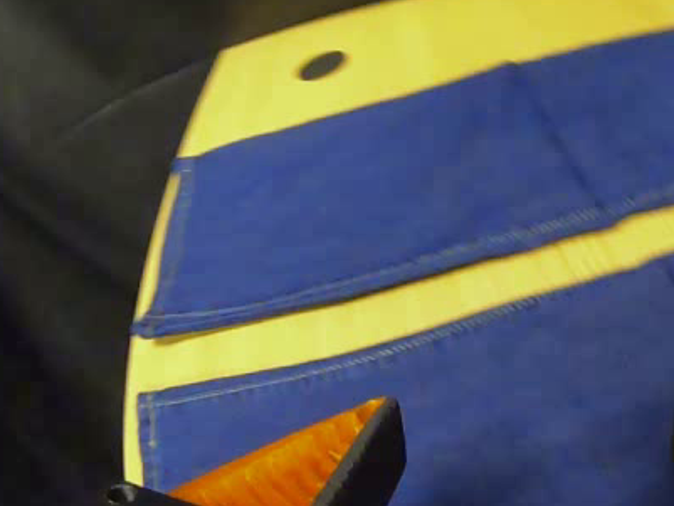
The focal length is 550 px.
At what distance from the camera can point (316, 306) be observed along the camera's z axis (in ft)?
0.932

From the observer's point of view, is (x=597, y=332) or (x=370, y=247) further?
(x=370, y=247)

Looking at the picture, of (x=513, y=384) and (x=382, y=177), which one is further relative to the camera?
(x=382, y=177)

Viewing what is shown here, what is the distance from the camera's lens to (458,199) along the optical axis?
0.297 metres

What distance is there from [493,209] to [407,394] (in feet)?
0.409

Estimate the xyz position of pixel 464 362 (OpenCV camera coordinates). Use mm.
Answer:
(53, 55, 228)

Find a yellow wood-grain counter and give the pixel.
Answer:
(474, 29)

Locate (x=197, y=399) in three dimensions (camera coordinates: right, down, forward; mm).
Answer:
(-79, 86, 270)

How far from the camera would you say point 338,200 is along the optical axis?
33.2cm

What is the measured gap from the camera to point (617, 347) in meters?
0.201

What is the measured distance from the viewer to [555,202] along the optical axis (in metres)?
0.268

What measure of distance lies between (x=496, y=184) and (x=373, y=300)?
10.4 centimetres

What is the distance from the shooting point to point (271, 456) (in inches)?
4.77

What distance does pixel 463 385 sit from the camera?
22.1 cm

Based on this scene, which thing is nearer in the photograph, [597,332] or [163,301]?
[597,332]

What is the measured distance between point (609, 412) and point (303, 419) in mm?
134

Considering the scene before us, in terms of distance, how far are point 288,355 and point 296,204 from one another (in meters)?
0.118

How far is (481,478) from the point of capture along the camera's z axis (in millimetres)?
191
